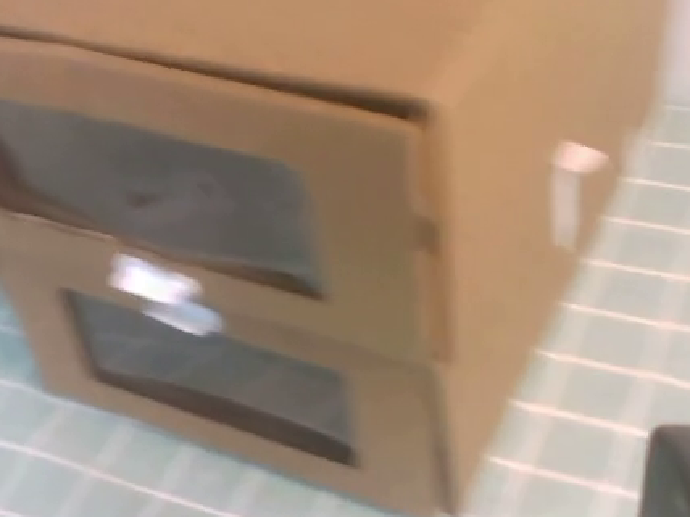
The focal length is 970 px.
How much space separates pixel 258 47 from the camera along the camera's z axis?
365 millimetres

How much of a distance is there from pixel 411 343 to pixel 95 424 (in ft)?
0.93

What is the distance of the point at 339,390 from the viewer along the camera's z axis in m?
0.47

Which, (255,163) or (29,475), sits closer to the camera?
(255,163)

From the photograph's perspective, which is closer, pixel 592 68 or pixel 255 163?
pixel 255 163

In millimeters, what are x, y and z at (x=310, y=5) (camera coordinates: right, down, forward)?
(-13, -97, 381)

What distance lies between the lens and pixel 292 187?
14.88 inches

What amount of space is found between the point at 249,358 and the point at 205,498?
12.1 centimetres

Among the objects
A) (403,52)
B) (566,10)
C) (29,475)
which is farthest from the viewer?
(29,475)

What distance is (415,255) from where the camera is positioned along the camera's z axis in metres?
0.37

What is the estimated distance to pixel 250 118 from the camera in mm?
360

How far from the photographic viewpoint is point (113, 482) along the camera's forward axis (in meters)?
0.58

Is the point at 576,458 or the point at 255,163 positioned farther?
the point at 576,458

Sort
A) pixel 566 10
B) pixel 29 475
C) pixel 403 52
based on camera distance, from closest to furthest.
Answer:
pixel 403 52 < pixel 566 10 < pixel 29 475

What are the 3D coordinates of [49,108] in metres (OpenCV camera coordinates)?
(-0.125, -0.063, 0.417)

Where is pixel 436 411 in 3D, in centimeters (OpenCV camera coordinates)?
(4.2, 7.1, 44.5)

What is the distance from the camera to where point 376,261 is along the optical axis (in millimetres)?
381

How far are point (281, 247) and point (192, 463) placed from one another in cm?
22.4

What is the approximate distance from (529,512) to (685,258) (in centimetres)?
21.3

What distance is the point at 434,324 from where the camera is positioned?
40.2 cm

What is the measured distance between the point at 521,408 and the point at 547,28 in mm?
234

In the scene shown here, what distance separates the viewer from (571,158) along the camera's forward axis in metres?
0.53
